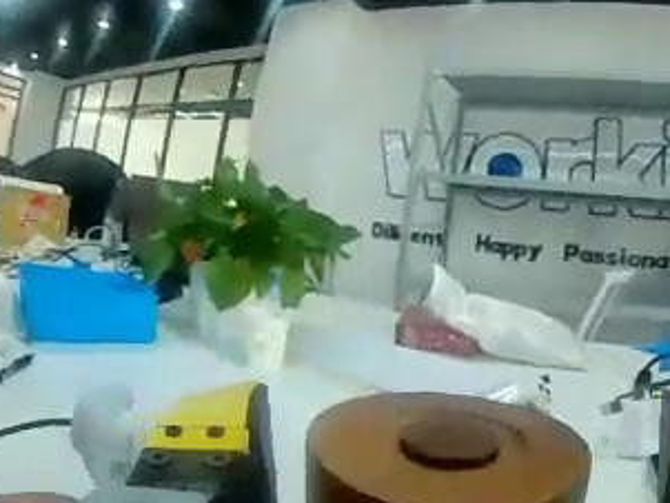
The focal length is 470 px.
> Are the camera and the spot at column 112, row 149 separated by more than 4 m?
yes
